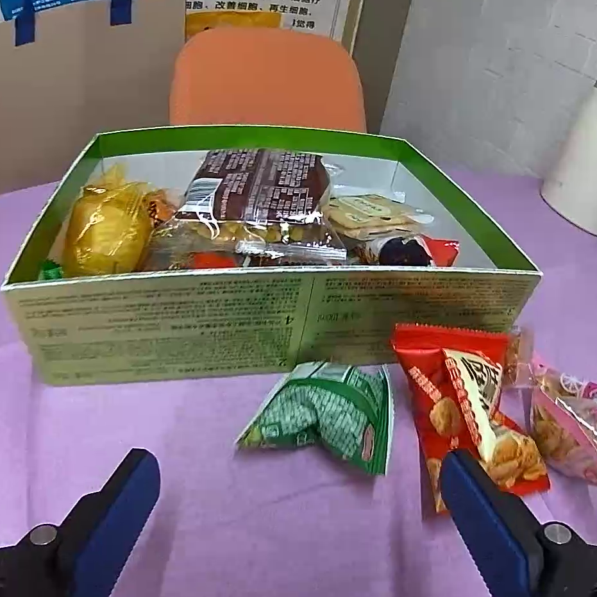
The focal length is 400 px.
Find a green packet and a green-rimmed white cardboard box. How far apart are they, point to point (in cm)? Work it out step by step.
Green packet: pixel (338, 408), depth ≈ 15.1 cm
Green-rimmed white cardboard box: pixel (242, 320), depth ≈ 16.8 cm
Offset across the image ≈ 5.3 cm
Depth offset = 16.8 − 15.1 = 1.7 cm
Distance = √(offset across the image² + depth offset²) = √(5.3² + 1.7²) = 5.6 cm
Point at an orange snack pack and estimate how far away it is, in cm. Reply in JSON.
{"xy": [453, 367], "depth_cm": 16.0}
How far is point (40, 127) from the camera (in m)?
0.50
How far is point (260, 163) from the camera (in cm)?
21.5
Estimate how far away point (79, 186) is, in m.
0.22
